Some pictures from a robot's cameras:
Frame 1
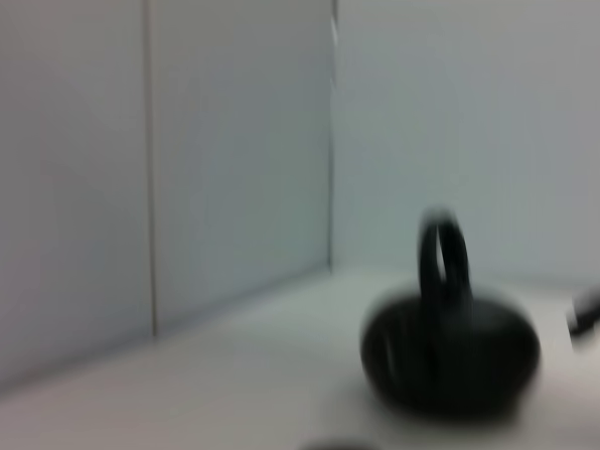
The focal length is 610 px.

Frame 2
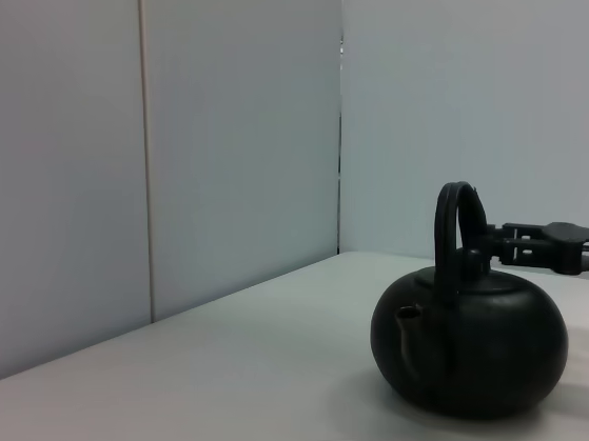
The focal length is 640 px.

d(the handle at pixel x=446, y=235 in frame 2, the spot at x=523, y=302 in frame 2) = 2.6 inches
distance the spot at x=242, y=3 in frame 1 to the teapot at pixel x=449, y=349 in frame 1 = 19.9 inches
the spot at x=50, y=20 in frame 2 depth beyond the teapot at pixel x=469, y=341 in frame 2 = 4.4 inches
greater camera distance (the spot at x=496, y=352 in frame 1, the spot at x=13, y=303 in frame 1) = the spot at x=13, y=303 in frame 1
